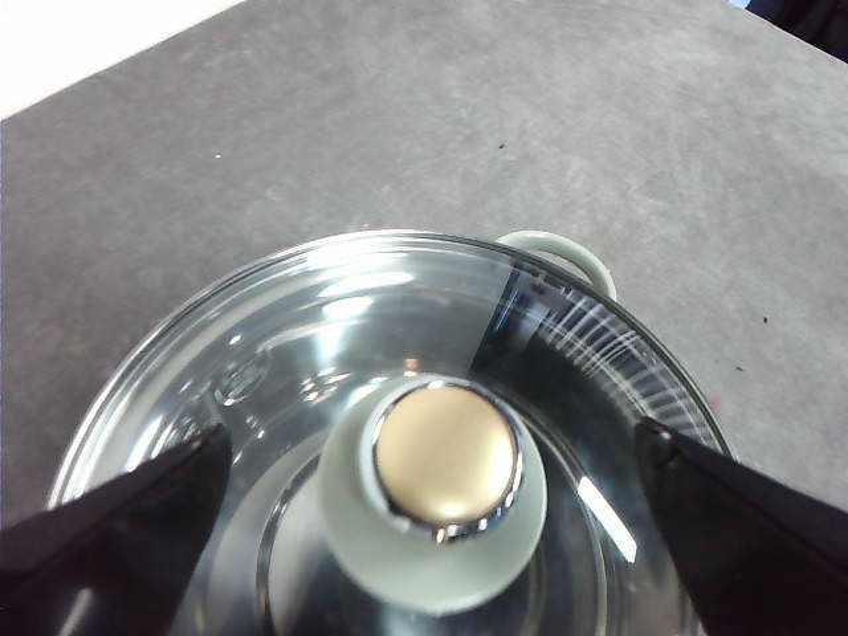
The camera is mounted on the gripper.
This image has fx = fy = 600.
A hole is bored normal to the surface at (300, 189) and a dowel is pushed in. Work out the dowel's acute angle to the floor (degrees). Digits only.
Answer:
90
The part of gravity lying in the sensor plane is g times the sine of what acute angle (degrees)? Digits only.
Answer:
31
